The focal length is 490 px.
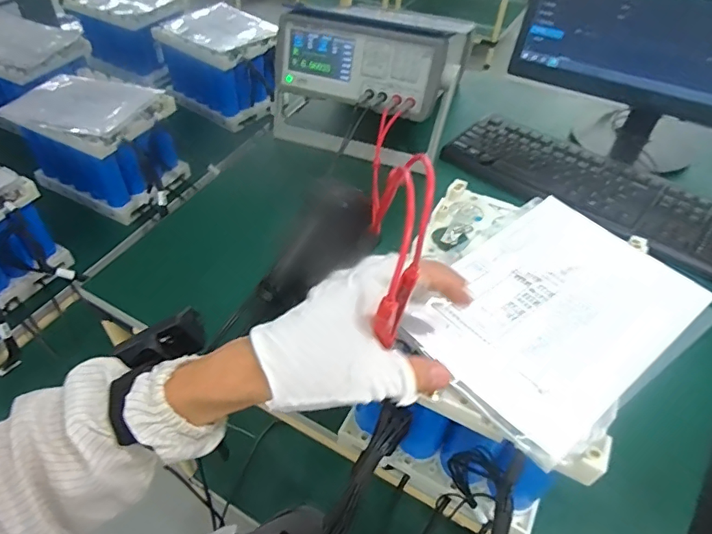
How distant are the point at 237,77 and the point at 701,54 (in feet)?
2.544

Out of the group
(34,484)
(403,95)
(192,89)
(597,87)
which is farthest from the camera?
(192,89)

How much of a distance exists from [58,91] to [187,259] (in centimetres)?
38.9

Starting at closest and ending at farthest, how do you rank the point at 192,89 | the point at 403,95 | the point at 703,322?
the point at 703,322 < the point at 403,95 < the point at 192,89

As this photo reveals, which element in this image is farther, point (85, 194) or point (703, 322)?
point (85, 194)

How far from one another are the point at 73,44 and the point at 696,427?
3.965 ft

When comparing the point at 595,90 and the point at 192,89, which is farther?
the point at 192,89

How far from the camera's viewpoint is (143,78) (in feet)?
3.855

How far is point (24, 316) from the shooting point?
0.706 m

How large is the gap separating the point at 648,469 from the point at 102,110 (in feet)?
3.084

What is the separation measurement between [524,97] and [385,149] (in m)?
0.360

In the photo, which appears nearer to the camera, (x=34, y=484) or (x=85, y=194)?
(x=34, y=484)

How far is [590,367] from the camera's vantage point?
0.341 m

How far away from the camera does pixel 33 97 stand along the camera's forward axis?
2.691 ft

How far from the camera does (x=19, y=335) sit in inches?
27.69

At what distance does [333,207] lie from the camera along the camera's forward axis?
0.534 metres

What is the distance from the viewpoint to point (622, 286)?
0.397 metres

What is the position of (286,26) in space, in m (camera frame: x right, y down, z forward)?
(-0.100, -0.333, 0.680)

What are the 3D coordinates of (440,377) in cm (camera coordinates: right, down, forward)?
(5.0, 6.8, 29.9)

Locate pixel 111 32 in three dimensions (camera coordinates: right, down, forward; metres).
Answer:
(-0.581, -0.555, 1.123)

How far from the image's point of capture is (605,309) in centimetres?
38.0

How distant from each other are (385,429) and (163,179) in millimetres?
724

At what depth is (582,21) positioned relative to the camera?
746mm
